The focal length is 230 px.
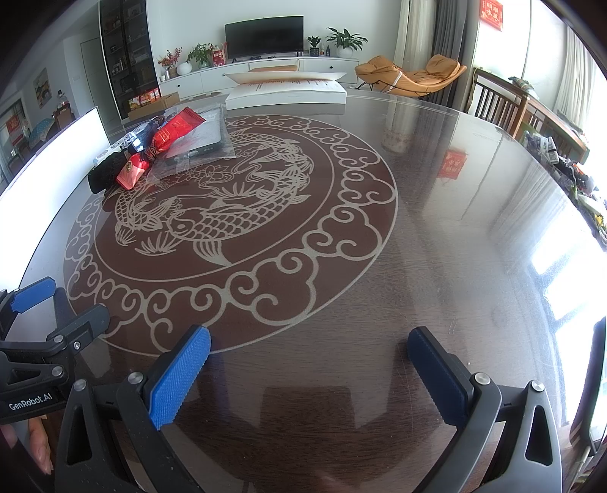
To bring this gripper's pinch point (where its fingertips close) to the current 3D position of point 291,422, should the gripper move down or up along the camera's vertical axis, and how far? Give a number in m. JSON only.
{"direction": "down", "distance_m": 0.038}

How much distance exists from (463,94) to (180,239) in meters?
2.565

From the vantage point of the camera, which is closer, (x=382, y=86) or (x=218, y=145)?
(x=218, y=145)

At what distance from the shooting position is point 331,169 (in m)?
0.200

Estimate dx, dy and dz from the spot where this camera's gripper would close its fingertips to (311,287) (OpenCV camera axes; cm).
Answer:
(0.1, -2.1, 0.2)

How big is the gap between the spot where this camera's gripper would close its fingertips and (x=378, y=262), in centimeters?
5.7

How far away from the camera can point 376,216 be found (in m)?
0.165

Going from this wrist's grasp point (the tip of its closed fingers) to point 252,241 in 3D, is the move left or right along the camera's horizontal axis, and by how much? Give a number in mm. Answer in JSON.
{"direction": "left", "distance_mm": 37}

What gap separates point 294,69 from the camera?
1730 millimetres

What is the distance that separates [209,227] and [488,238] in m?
0.226

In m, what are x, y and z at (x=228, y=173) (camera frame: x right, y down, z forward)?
(-0.073, -0.080, 0.199)

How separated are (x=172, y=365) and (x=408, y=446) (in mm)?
112

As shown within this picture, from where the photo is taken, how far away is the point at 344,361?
0.107 m

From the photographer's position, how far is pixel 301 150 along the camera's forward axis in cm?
22.1

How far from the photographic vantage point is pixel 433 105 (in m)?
0.393

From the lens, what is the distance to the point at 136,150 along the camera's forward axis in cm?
18.6

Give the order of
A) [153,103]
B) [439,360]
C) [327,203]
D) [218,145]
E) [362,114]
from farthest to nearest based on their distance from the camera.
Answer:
1. [153,103]
2. [362,114]
3. [218,145]
4. [327,203]
5. [439,360]

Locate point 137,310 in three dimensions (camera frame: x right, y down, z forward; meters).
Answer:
(-0.109, 0.032, 0.119)

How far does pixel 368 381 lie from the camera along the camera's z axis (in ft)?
0.329

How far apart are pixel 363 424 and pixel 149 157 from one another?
0.305 m

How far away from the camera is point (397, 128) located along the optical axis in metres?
0.273

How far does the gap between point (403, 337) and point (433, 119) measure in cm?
40.4

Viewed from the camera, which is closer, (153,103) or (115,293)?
(115,293)

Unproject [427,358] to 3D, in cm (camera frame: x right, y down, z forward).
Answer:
(5.1, 4.2, 8.4)

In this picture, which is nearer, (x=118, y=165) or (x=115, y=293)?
(x=115, y=293)

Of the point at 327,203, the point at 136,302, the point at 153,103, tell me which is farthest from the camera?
the point at 153,103

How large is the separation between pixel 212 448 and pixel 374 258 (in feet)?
0.465
